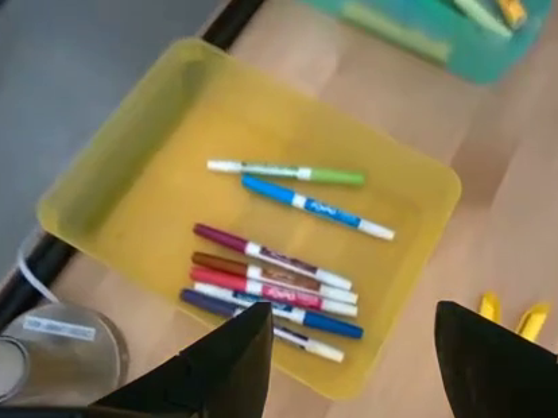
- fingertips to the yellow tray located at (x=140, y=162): 33 centimeters
